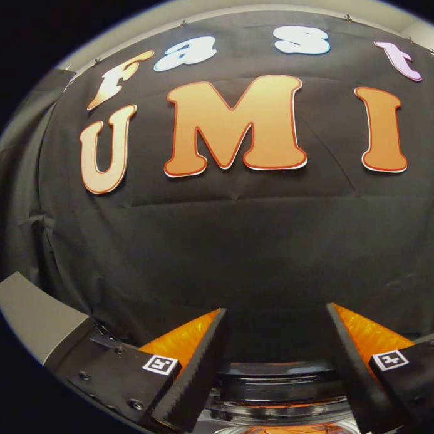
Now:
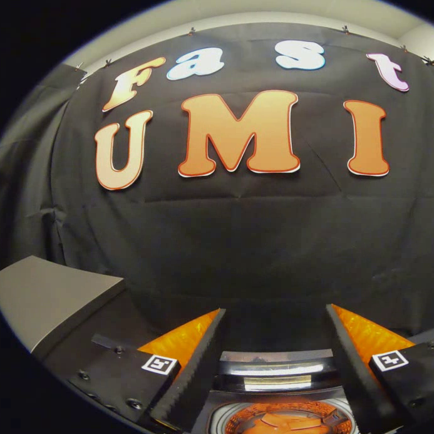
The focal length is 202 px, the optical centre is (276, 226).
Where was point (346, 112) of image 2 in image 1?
[358, 100]
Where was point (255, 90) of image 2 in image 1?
[251, 76]
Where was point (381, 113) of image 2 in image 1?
[396, 102]
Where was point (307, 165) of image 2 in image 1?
[315, 160]
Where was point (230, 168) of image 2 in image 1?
[223, 165]
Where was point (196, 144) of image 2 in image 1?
[184, 139]
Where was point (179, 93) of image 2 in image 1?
[166, 84]
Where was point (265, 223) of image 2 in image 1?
[267, 228]
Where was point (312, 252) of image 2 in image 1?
[322, 259]
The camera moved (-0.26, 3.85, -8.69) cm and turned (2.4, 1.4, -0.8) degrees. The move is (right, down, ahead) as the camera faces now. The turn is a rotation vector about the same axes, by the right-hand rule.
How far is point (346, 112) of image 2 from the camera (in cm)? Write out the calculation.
In image 1: (358, 100)
Lens distortion: too large to triangulate
Depth by eye ≈ 54.8 cm
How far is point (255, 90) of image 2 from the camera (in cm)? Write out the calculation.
In image 1: (251, 76)
Lens distortion: too large to triangulate
Depth by eye ≈ 51.4 cm
